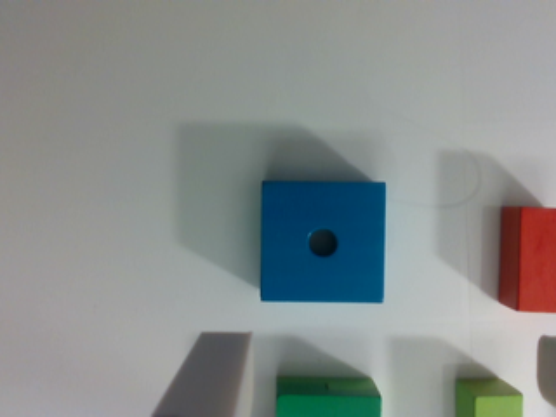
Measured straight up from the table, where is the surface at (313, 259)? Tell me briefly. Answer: Relative to the table, the height of the surface at (313, 259) is 2.9 cm.
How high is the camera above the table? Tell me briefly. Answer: The lens's height over the table is 32.9 cm.
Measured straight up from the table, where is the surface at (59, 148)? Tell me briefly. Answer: Relative to the table, the height of the surface at (59, 148) is 0.0 cm.
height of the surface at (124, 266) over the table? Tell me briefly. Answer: Relative to the table, the height of the surface at (124, 266) is 0.0 cm.
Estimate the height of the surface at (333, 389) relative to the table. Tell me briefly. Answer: Measured up from the table, the surface at (333, 389) is at 2.1 cm.
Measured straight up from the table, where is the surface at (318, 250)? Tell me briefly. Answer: The surface at (318, 250) is 2.3 cm above the table.
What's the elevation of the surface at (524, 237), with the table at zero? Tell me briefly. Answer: Relative to the table, the height of the surface at (524, 237) is 2.9 cm.
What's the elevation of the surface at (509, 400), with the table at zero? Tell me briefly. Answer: The surface at (509, 400) is 2.7 cm above the table.
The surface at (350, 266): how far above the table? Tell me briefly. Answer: The surface at (350, 266) is 2.9 cm above the table.
